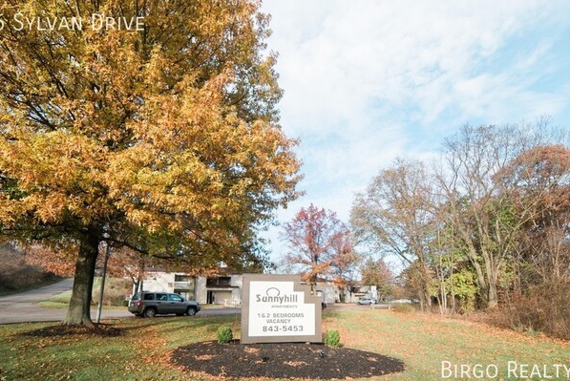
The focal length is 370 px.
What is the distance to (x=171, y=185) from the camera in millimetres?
7751

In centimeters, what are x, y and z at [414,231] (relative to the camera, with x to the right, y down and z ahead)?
(1013, 321, 2901)

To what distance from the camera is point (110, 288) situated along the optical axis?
39.1 metres

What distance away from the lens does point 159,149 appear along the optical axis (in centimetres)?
776

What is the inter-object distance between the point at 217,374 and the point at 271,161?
5187 mm

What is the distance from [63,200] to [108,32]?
13.1 feet

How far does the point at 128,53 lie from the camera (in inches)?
333

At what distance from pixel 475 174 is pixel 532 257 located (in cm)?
677

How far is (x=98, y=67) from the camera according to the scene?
8560 millimetres

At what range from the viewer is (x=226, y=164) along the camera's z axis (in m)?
9.24

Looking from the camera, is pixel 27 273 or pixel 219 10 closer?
pixel 219 10

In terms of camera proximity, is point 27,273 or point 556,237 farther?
point 27,273

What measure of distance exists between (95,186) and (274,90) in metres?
6.94

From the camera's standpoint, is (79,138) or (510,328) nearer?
(79,138)

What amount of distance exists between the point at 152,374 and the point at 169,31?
9.07 metres

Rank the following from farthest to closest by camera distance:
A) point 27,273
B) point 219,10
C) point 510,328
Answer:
point 27,273 > point 510,328 > point 219,10

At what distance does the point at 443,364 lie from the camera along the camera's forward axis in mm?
9128

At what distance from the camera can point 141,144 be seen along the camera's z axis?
7.90 m

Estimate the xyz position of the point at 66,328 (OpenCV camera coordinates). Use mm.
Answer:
(-6778, 4291, 11408)

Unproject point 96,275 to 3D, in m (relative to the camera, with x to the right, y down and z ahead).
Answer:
(-17.35, 7.84, 34.00)

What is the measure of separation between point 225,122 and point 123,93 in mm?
2544

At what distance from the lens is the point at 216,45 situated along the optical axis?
11175 mm

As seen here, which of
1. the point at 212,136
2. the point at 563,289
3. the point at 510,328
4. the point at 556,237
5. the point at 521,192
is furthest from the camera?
the point at 521,192
